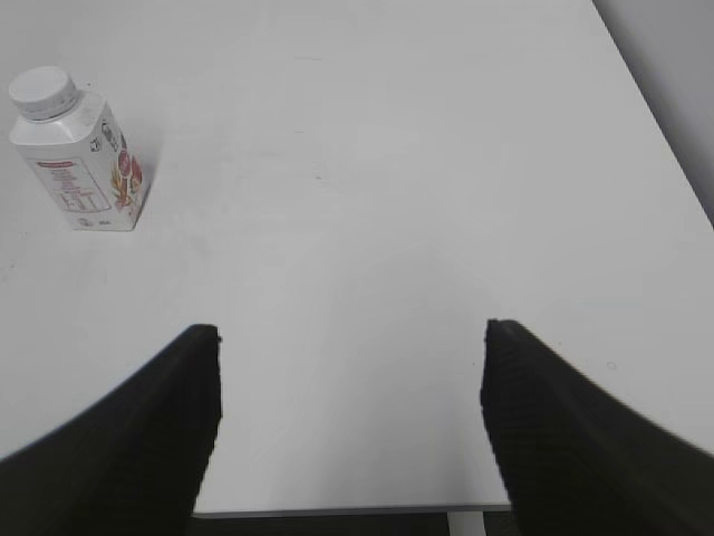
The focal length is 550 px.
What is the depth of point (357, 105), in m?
0.539
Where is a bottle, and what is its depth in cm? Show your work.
Location: (86, 168)
Endpoints: (23, 73), (134, 227)
Span in the image = sqrt((134 - 23)**2 + (227 - 73)**2) = 190 px
True span ~ 13.3 cm
Depth = focal length * true span / span in the image = 550 * 13.3 / 190 = 38.5 cm
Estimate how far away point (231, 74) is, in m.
0.573
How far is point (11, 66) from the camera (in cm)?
59.0
